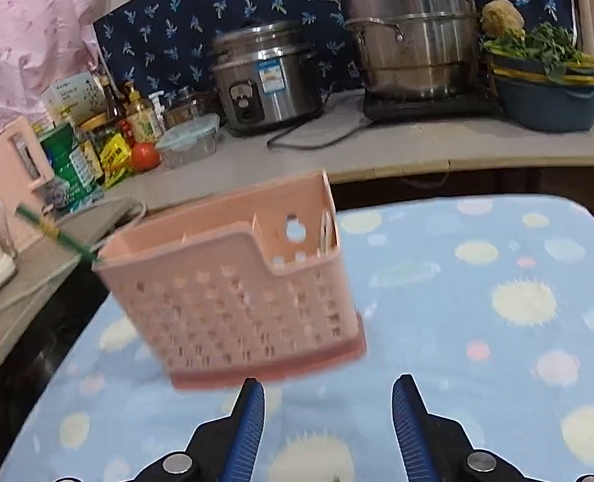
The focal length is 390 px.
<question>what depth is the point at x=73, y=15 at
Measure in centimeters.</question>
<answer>90.8 centimeters</answer>
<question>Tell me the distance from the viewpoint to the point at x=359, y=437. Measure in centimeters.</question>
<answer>24.4 centimeters</answer>
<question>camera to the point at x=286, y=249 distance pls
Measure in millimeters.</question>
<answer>322 millimeters</answer>
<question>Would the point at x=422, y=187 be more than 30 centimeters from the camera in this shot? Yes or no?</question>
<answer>yes</answer>
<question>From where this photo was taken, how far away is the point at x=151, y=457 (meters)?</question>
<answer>0.273 meters</answer>
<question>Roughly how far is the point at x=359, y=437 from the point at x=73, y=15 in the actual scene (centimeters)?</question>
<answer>131.1 centimeters</answer>
